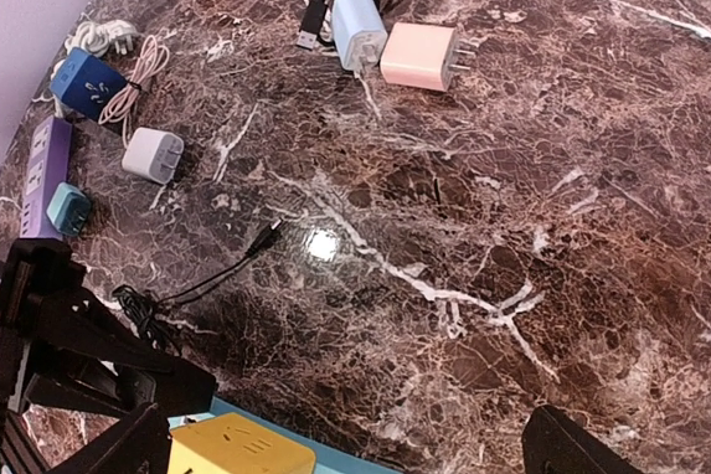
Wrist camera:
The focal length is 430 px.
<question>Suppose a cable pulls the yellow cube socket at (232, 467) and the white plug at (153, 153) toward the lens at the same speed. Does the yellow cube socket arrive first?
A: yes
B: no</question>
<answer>A</answer>
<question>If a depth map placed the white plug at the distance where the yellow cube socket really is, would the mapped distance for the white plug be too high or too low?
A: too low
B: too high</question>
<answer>A</answer>
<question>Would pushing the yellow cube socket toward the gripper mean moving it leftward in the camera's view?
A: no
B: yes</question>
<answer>A</answer>
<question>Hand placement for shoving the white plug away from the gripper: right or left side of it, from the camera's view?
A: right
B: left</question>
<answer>A</answer>
